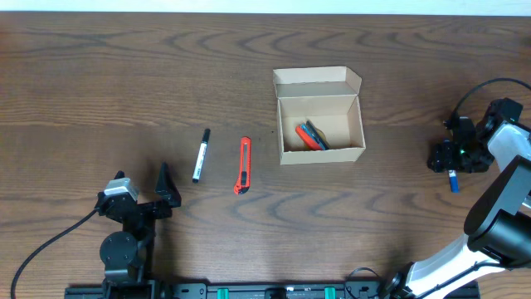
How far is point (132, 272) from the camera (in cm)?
59.0
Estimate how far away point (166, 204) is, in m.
0.719
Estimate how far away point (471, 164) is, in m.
0.802
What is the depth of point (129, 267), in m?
0.575
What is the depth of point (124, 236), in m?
0.589
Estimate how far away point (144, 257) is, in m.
0.625
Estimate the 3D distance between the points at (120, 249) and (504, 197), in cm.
54.6
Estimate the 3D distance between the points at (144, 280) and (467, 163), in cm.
68.0
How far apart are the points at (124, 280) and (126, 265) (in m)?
0.045
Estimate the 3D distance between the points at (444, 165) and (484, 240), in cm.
36.0
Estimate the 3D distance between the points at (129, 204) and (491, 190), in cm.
58.0
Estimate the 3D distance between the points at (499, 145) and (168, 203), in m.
0.593
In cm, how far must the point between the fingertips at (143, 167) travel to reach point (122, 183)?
5.3
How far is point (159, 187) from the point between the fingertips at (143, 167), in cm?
8.8
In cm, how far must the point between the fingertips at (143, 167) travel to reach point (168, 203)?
9.4
